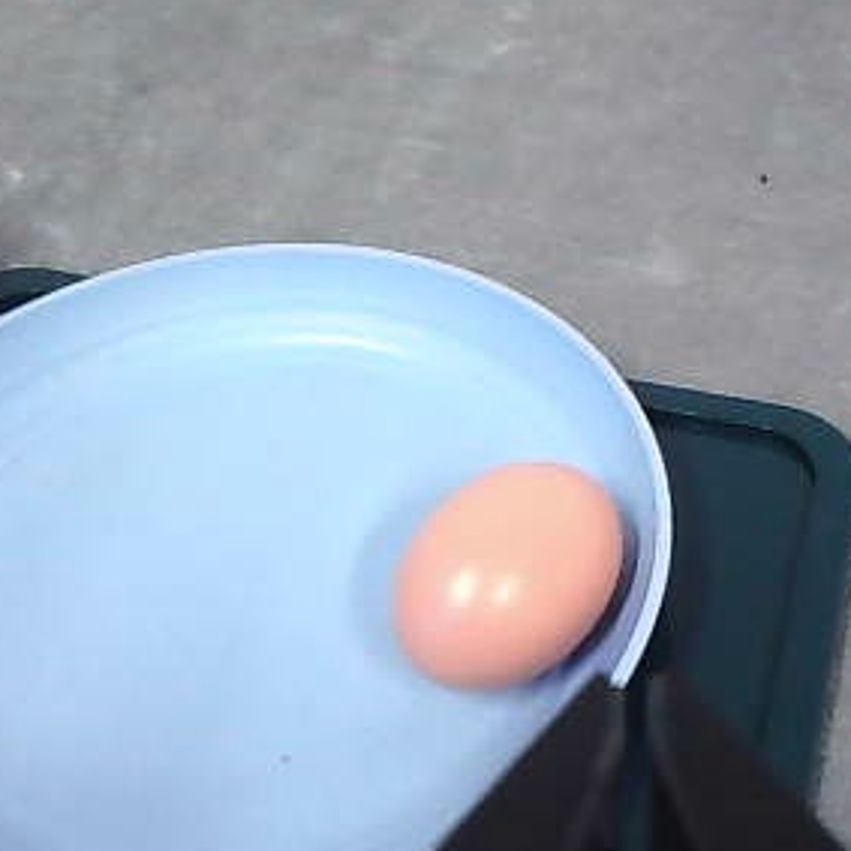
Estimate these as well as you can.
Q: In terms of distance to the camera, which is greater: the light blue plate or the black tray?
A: The black tray.
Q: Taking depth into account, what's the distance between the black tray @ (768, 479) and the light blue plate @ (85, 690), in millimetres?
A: 172 millimetres.
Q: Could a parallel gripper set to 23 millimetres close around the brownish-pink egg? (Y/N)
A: N.
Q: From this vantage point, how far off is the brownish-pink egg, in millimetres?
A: 285 millimetres.
